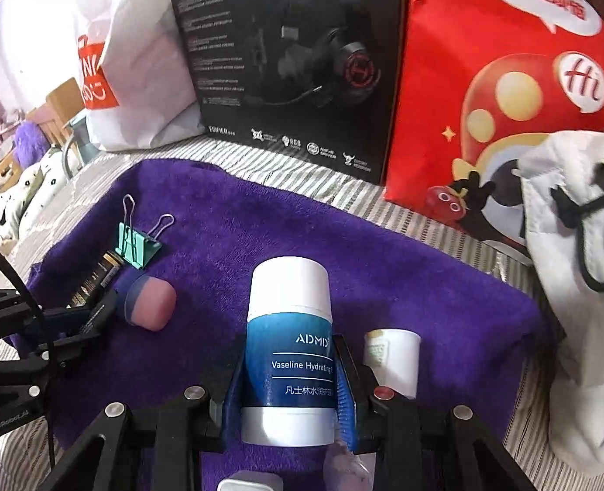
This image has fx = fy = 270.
Query: From the camera's point of view, is the surface at (482, 158) or the surface at (228, 439) farther away? Reply in plain English.
Result: Of the surface at (228, 439) and the surface at (482, 158), the one with the larger depth is the surface at (482, 158).
Query: 180 mm — is the surface at (258, 478) closer than that to the camera?
Result: Yes
Query: what depth is the surface at (478, 368) at
Reply in plain English.
Result: The surface at (478, 368) lies at roughly 113 mm from the camera.
Query: What's the depth to the surface at (117, 196)? Reply in plain English.
Result: The camera depth at the surface at (117, 196) is 200 mm.
